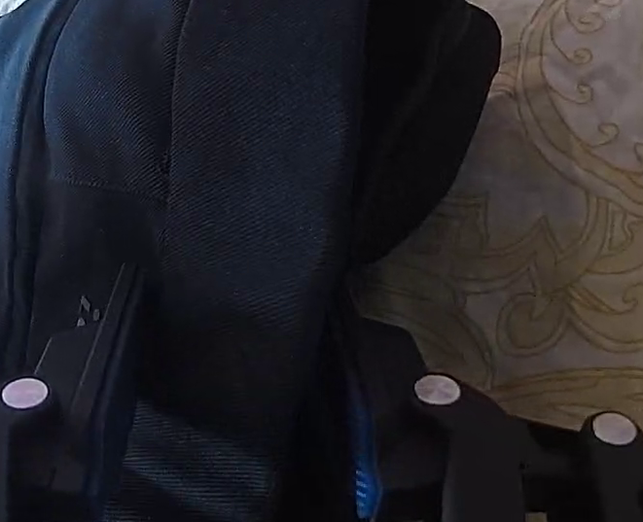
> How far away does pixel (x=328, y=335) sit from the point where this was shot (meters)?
0.097 m
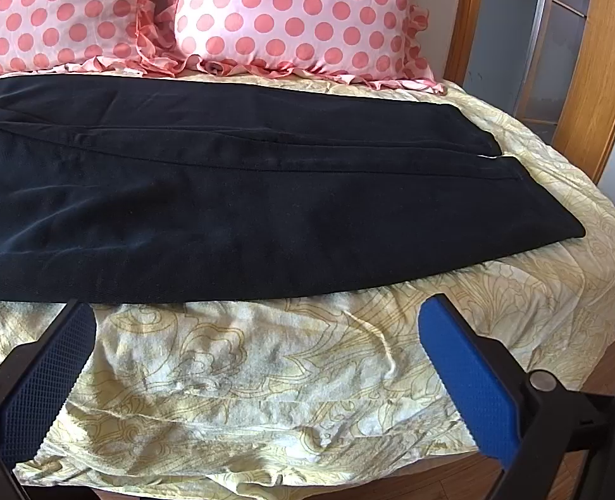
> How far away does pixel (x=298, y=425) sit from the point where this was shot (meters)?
0.227 m
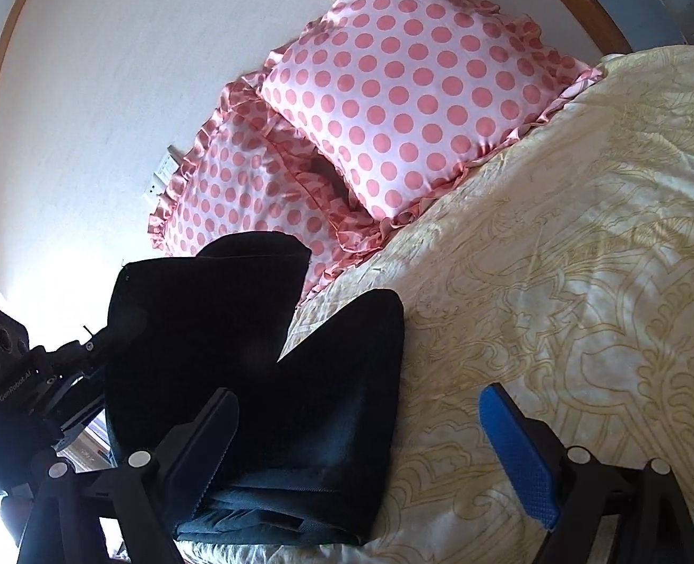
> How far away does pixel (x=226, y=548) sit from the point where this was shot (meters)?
0.183 m
